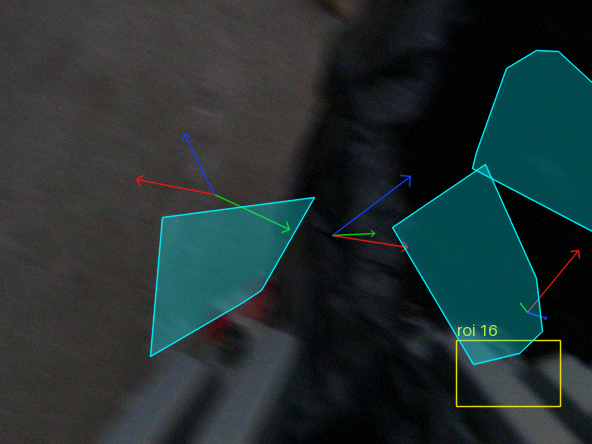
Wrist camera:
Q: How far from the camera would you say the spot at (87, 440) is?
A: 30.6 cm
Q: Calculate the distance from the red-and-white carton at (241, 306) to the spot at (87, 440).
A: 15.5 cm
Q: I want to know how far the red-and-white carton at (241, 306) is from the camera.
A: 37.6 cm
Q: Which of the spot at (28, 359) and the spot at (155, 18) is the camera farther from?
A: the spot at (155, 18)
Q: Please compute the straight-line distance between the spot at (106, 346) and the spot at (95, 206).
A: 10.6 cm
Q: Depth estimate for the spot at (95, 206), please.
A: 37.0 cm
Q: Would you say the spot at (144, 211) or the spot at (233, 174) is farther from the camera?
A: the spot at (233, 174)
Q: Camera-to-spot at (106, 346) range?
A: 33.4 cm
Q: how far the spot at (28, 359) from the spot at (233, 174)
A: 24.1 cm
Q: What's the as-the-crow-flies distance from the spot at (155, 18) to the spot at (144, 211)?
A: 20.6 cm
